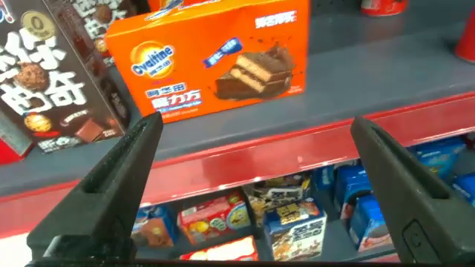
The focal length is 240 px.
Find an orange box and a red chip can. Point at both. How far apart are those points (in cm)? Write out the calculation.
Orange box: at (210, 55), depth ~ 22.3 cm
Red chip can: at (464, 51), depth ~ 27.8 cm
Offset in the image plane ~ 28.3 cm
Depth offset = 27.8 - 22.3 = 5.5 cm
Distance = sqrt(offset in the image plane**2 + depth offset**2) = sqrt(28.3**2 + 5.5**2) = 28.8 cm
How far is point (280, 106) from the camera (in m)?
0.260
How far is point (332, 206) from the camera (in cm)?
60.5
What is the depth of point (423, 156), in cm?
56.1
